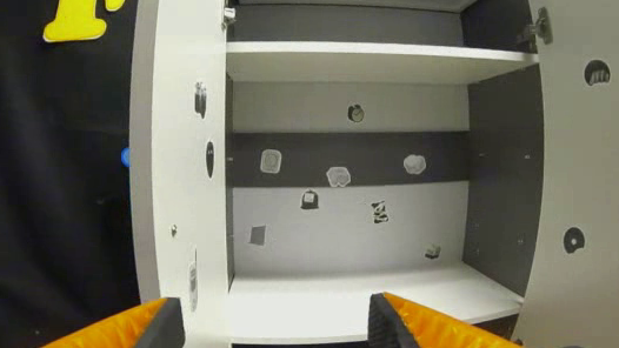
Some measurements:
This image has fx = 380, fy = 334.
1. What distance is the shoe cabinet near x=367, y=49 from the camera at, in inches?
17.9 inches
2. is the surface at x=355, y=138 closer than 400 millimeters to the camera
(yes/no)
no
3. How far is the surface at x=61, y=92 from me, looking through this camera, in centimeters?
69.2 centimeters
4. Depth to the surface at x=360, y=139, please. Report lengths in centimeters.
73.7 centimeters
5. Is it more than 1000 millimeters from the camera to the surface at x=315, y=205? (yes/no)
no
